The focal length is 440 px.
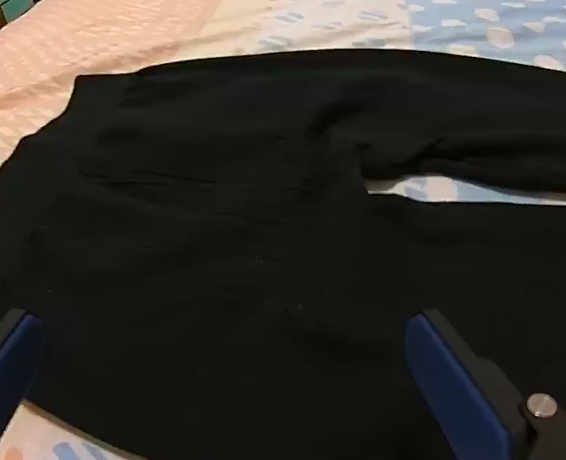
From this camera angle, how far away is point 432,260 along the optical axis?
0.214 metres

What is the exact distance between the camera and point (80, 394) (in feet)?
0.549

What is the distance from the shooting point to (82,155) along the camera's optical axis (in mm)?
285

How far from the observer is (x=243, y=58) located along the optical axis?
1.188 feet

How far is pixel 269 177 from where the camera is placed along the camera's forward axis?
0.854 ft

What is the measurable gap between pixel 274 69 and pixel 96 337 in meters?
0.262

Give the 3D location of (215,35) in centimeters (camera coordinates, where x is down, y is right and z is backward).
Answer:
(-19.9, -6.6, -41.1)

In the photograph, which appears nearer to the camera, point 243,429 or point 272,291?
point 243,429

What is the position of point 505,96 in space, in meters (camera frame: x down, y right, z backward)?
(-0.100, 0.180, -0.302)

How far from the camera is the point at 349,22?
1.334 ft

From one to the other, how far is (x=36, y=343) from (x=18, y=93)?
1.170ft

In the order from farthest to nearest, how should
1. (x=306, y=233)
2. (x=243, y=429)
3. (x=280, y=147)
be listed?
1. (x=280, y=147)
2. (x=306, y=233)
3. (x=243, y=429)

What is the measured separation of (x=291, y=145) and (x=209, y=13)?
275mm

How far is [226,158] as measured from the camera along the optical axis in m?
0.275

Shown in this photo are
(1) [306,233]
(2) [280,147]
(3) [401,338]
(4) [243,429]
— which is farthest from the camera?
(2) [280,147]

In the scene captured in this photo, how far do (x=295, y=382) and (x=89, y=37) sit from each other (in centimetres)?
45.8

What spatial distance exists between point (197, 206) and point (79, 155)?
111mm

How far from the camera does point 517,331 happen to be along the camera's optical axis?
182 millimetres

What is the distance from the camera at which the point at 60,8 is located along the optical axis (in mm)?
554

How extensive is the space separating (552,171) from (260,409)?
0.736 ft

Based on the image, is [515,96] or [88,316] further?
[515,96]

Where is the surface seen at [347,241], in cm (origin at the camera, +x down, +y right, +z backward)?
(0.6, 3.3, -22.3)

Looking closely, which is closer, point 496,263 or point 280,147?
point 496,263
